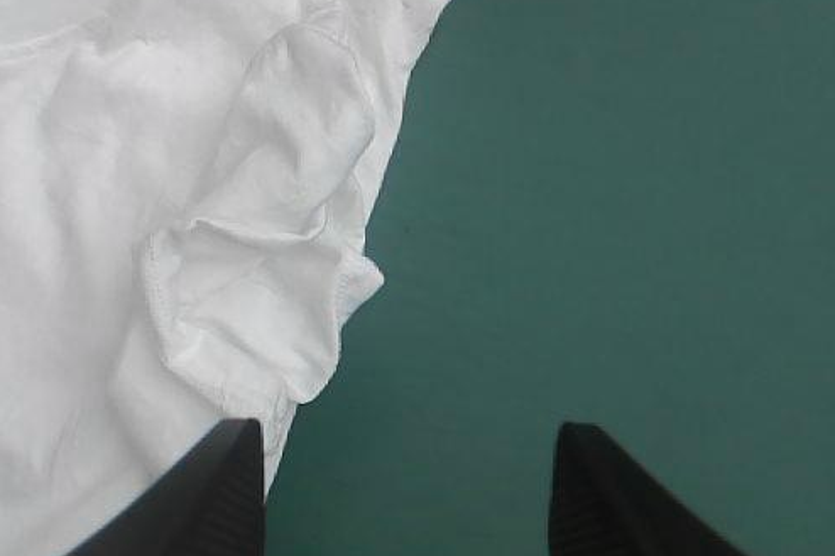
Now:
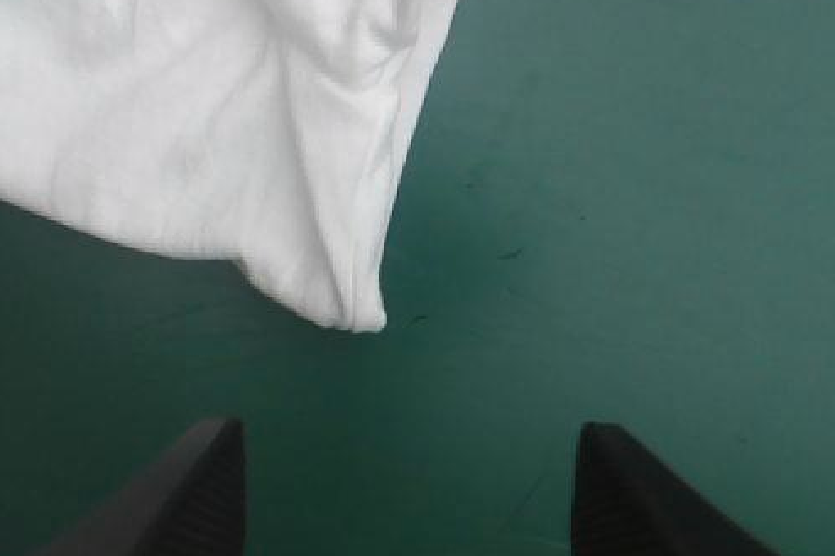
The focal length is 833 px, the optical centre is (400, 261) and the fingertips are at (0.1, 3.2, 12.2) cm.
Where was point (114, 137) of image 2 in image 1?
out of view
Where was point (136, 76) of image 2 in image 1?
[51, 513]
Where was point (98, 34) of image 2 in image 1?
[25, 483]
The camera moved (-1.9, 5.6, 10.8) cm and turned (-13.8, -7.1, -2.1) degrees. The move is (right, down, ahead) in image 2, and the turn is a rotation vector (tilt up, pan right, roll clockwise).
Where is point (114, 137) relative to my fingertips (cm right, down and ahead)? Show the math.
Match in image 1: out of view, so can't triangulate
Estimated depth ≈ 21.3 cm
Right of the camera = (x − centre x) × depth ÷ focal length = (114 − 400) × 21.3 ÷ 833 = -7.3 cm
Down from the camera = (y − centre y) × depth ÷ focal length = (137 − 261) × 21.3 ÷ 833 = -3.2 cm
Offset = (right, down, depth) − fingertips = (-7.3, -3.2, 21.3) − (0.1, 3.2, 12.2) = (-7.4, -6.4, 9.1) cm
Between the fingers? no
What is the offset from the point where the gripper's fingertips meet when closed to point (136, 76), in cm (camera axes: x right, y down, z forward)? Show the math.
Match in image 1: (51, 513)
Lens distortion: small
Corrected for the turn = (51, 513) rotated by (13.8, 7.1, 2.1) degrees = (174, 289)
Parallax in y = 289 − 76 = 213 px
Pixels from centre = 289 − 261 = 28 px
Depth = (focal length × move down − pixels from centre × move ahead) ÷ parallax = (833 × 5.6 − 28 × 10.8) ÷ 213 = (4664.8 − 302.4) ÷ 213 = 4362.4 ÷ 213 = 20.5 cm
Right of the camera = (x − centre x) × depth ÷ focal length = (136 − 400) × 20.5 ÷ 833 = -6.5 cm
Down from the camera = (y − centre y) × depth ÷ focal length = (76 − 261) × 20.5 ÷ 833 = -4.6 cm
Offset = (right, down, depth) − fingertips = (-6.5, -4.6, 20.5) − (0.1, 3.2, 12.2) = (-6.6, -7.8, 8.3) cm
Between the fingers? no
